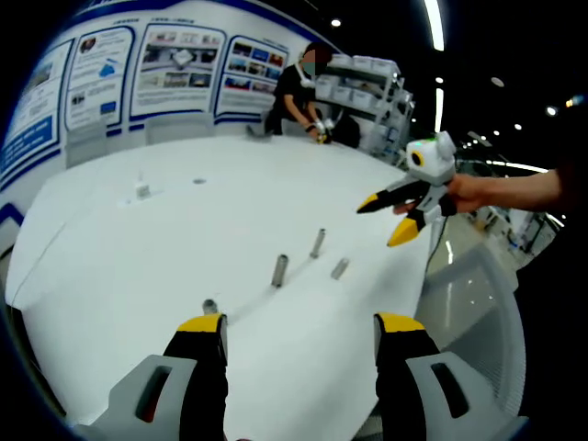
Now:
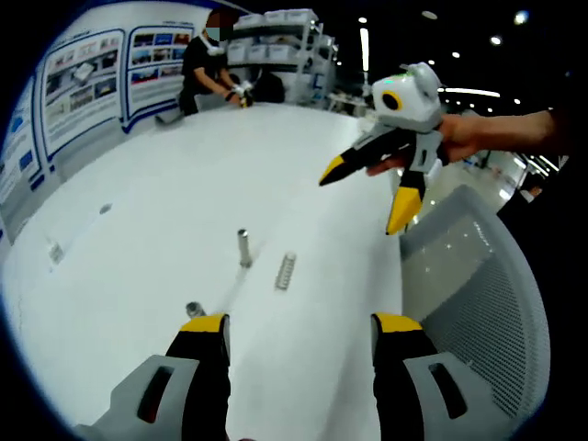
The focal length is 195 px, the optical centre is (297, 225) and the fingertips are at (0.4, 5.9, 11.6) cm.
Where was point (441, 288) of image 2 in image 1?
[449, 330]
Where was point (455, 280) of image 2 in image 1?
[461, 324]
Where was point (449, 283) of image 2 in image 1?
[456, 326]
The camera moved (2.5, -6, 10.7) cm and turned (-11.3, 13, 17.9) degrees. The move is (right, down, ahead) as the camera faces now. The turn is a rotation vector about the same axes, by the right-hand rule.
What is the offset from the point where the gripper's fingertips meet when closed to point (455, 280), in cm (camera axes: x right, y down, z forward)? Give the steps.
In image 1: (461, 324)
Lens distortion: too large to triangulate
Depth by eye ≈ 20.9 cm
Right of the camera ≈ 23.3 cm
Down from the camera ≈ 8.2 cm
Offset = (right, down, depth) - fingertips = (23.3, 8.2, 20.9) - (0.4, 5.9, 11.6) = (22.9, 2.3, 9.3) cm
Between the fingers? no
